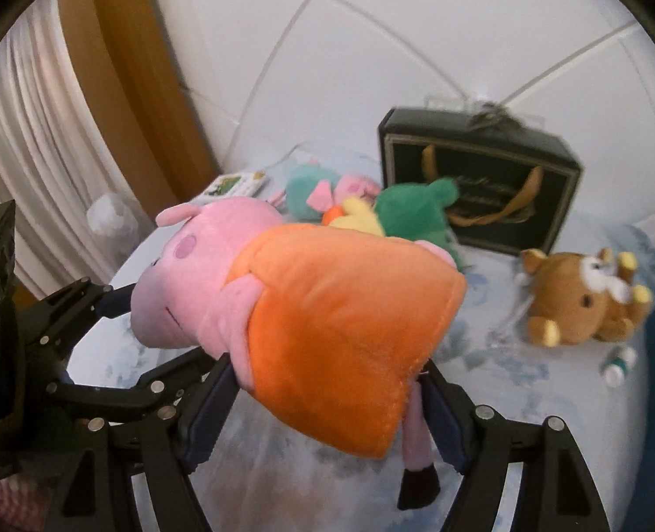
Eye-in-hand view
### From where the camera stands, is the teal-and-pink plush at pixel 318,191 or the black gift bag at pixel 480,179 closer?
The black gift bag

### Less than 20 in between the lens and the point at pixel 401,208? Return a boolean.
True

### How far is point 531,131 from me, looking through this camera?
10.3 in

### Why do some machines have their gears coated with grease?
Grease reduces friction and wear where the gear teeth rub together.

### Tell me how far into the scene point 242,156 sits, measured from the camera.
27.7 in

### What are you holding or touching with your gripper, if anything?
I'm holding a pink pig plush dressed in orange.

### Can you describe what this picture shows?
A black gripper has a pink pig plush in an orange outfit between its fingers, above a pale patterned surface with other plush toys and a dark gift bag or box.

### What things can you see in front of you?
Pig plush, other plush toys, brown plush, dark gift bag or box, small white-capped bottle, curtain

